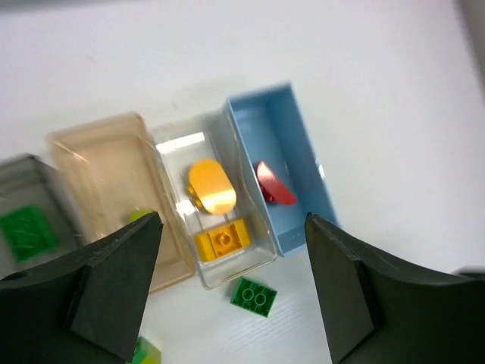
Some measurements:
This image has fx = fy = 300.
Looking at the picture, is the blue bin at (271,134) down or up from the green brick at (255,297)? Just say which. up
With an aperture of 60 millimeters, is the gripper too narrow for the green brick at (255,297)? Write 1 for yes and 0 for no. 0
